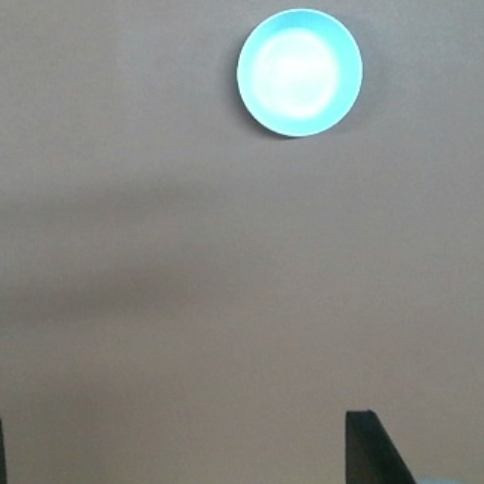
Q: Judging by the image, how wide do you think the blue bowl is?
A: ~5.0 inches
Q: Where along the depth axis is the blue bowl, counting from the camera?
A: ~23.4 inches
